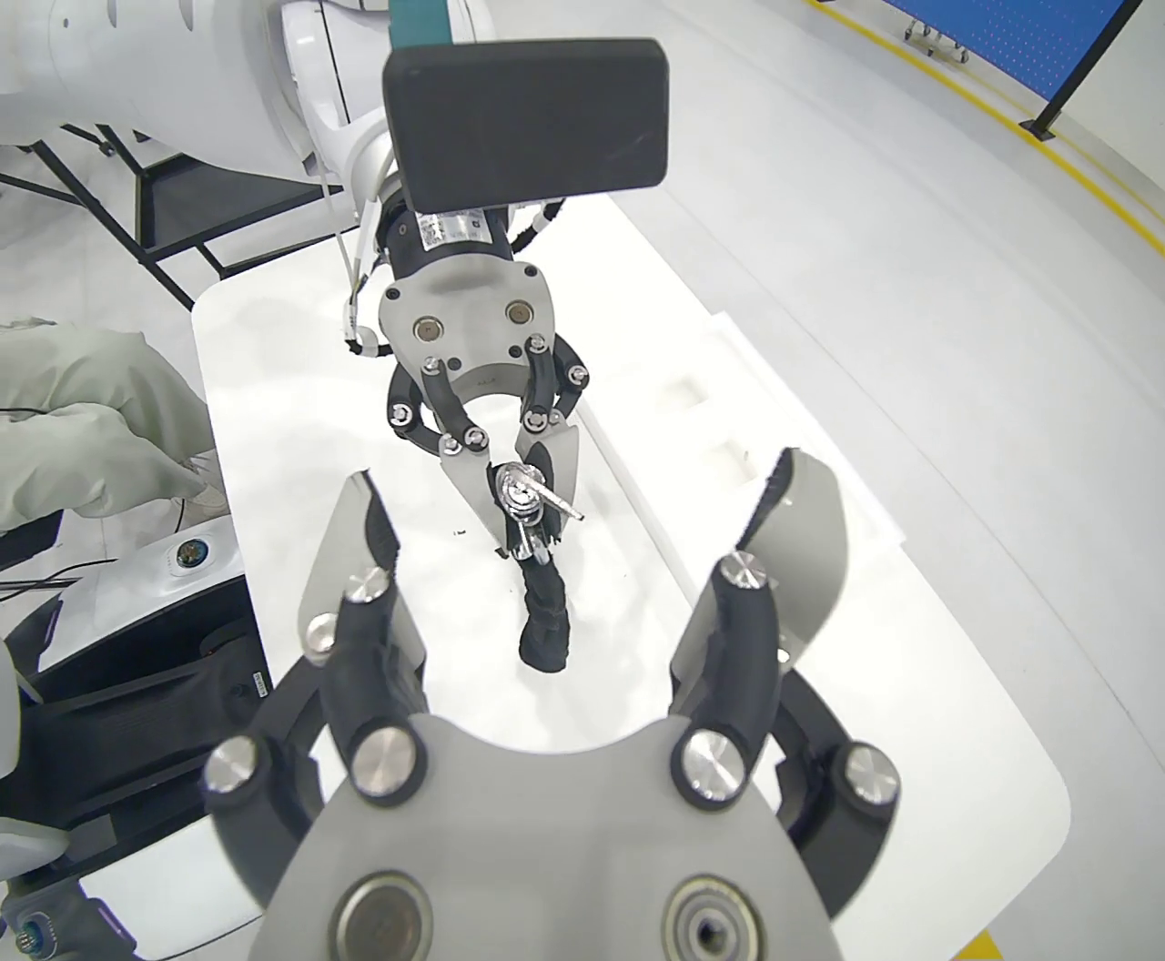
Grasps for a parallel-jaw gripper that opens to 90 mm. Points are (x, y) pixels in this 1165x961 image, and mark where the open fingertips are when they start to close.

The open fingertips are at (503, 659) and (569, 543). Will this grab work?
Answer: Yes

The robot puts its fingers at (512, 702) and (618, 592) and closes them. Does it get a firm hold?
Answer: No

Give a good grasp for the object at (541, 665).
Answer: [[512, 694], [585, 545]]

